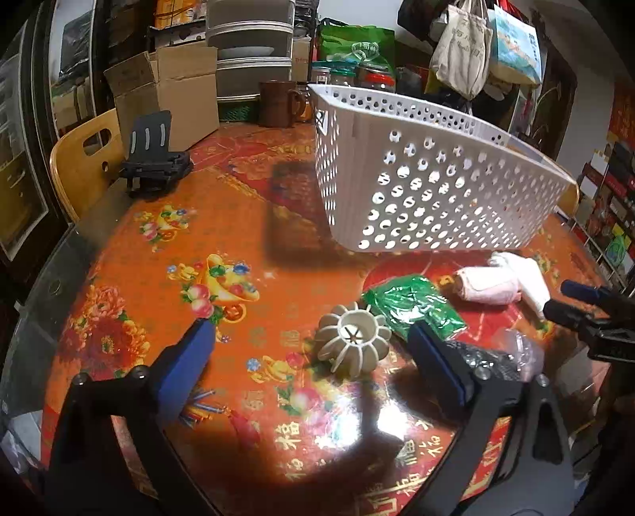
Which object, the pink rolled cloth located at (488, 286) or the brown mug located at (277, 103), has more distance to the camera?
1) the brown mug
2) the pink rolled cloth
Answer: 1) the brown mug
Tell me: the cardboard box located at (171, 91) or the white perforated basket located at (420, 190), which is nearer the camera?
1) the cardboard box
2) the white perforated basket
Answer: 2) the white perforated basket
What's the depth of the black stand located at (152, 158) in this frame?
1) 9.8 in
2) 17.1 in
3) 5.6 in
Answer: 1) 9.8 in
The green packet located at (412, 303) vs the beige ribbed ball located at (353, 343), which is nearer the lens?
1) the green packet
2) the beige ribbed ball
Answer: 2) the beige ribbed ball
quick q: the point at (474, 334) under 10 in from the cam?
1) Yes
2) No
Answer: 1) Yes
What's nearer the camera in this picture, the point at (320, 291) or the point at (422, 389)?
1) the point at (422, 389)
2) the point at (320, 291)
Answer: 1) the point at (422, 389)
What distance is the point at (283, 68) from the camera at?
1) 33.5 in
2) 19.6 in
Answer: 2) 19.6 in
